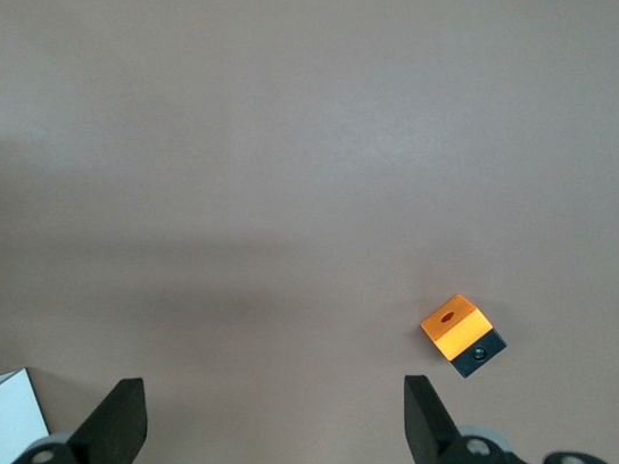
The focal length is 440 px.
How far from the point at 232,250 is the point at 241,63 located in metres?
0.261

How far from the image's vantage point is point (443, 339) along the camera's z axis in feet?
1.876

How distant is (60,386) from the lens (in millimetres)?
657

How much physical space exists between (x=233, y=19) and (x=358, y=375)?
535 millimetres

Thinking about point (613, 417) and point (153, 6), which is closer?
point (153, 6)

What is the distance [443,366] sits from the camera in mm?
652

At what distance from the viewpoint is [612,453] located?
0.667 metres

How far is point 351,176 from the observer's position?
61.6 cm

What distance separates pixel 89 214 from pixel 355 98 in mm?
412

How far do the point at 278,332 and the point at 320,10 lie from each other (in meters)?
0.454

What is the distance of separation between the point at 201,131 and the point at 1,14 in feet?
1.039

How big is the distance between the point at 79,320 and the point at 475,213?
1.951 ft

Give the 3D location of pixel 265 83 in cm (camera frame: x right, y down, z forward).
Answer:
(-6.0, -20.4, 59.9)

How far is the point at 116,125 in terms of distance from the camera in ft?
1.997

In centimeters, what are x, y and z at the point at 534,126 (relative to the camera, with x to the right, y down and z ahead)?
(31.0, -14.5, 60.5)

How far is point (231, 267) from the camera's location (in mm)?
634

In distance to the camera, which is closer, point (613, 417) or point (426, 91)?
point (426, 91)

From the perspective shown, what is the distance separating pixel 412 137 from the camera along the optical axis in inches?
23.93

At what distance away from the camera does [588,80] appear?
595 mm

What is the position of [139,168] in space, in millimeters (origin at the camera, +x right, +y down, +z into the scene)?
(-241, -89, 617)
